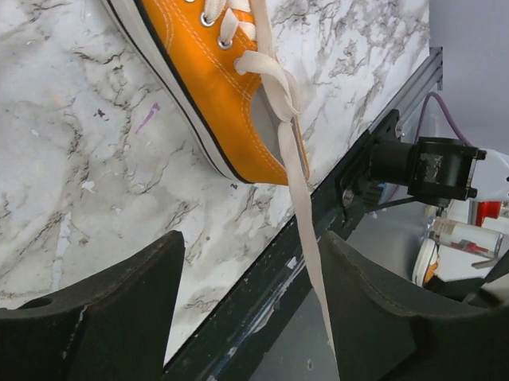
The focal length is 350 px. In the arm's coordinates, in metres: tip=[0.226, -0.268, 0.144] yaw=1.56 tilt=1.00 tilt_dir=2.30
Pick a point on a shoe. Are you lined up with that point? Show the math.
Shoe: pixel (200, 39)
Spot straight below the gripper: (108, 189)
Gap right in the image ≈ 0.047 m
Gap up in the image ≈ 0.095 m
Image right, in the arm's axes = (cos(yaw), sin(yaw)) = (cos(1.56), sin(1.56)) = (0.011, 1.000)
Image up, in the arm's axes = (-sin(yaw), cos(yaw)) = (-1.000, 0.011)
Move = gap right × image right + gap up × image up = 0.047 × (0.011, 1.000) + 0.095 × (-1.000, 0.011) = (-0.094, 0.048) m
Target = tip + move = (0.226, -0.268) + (-0.094, 0.048) = (0.132, -0.220) m
Length of the move = √((-0.094)² + 0.048²) = 0.106 m
Lined up (within 0.02 m)? 0.106 ≥ 0.02, so no
